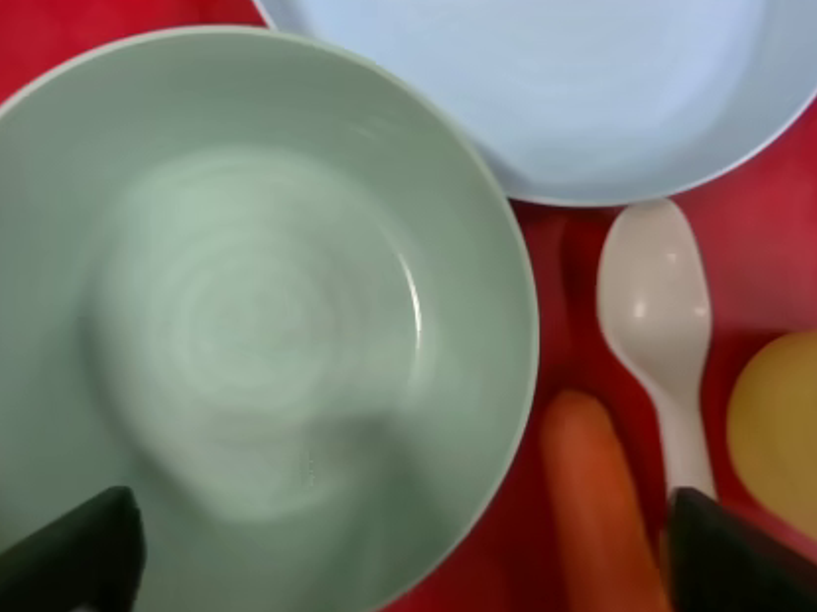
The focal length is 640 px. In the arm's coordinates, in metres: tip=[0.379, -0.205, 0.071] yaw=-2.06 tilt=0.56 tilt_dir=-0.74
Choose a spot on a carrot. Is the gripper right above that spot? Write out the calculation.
Carrot: at (619, 605)
Going straight down, the gripper lands at: (361, 447)
Gap right in the image ~ 0.063 m
Gap up in the image ~ -0.038 m
Image right, in the arm's axes = (cos(yaw), sin(yaw)) = (cos(-2.06), sin(-2.06)) = (-0.470, -0.883)
Image up, in the arm's axes = (-sin(yaw), cos(yaw)) = (0.883, -0.470)
Move = gap right * image right + gap up * image up = 0.063 * (-0.470, -0.883) + (-0.038) * (0.883, -0.470) = (-0.063, -0.038) m
New position = tip + move = (0.379, -0.205) + (-0.063, -0.038) = (0.316, -0.243) m
Length of the move = sqrt((-0.063)**2 + (-0.038)**2) = 0.074 m
Lined up (within 0.02 m)? 0.074 >= 0.02, so no
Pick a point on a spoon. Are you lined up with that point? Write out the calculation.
Spoon: at (650, 280)
Going straight down, the gripper lands at: (361, 447)
Gap right in the image ~ 0.078 m
Gap up in the image ~ 0.045 m
Image right, in the arm's axes = (cos(yaw), sin(yaw)) = (cos(-2.06), sin(-2.06)) = (-0.470, -0.883)
Image up, in the arm's axes = (-sin(yaw), cos(yaw)) = (0.883, -0.470)
Move = gap right * image right + gap up * image up = 0.078 * (-0.470, -0.883) + 0.045 * (0.883, -0.470) = (0.003, -0.090) m
New position = tip + move = (0.379, -0.205) + (0.003, -0.090) = (0.382, -0.295) m
Length of the move = sqrt(0.003**2 + (-0.090)**2) = 0.090 m
Lined up (within 0.02 m)? 0.090 >= 0.02, so no
